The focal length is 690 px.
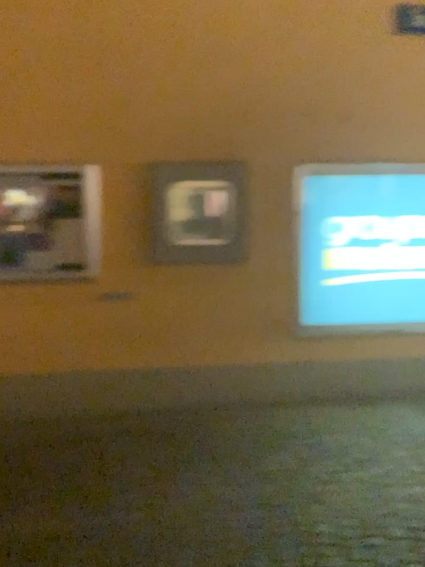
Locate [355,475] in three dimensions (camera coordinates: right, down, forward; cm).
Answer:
(78, 105, 385)

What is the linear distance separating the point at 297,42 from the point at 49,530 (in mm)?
3571

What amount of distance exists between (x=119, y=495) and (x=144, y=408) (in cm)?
126

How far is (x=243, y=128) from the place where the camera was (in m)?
4.88

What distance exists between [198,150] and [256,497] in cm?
240

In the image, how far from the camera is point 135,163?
4.75 m

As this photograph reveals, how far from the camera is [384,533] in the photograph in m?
3.22

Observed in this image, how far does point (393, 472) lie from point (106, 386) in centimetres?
205

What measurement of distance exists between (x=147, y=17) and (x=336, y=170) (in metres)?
1.71

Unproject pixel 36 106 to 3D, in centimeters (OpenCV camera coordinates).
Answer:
(-119, -120, 457)

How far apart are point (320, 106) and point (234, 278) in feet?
4.52

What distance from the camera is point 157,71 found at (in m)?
4.70

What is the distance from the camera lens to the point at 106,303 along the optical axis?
4832 millimetres

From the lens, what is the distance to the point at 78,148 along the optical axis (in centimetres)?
466

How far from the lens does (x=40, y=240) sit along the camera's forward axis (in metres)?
4.67

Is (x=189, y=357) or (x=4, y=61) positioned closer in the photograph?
(x=4, y=61)

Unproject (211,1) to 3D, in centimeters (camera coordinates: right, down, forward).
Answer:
(0, -195, 471)

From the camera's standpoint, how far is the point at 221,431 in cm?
453

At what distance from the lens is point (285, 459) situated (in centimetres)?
406
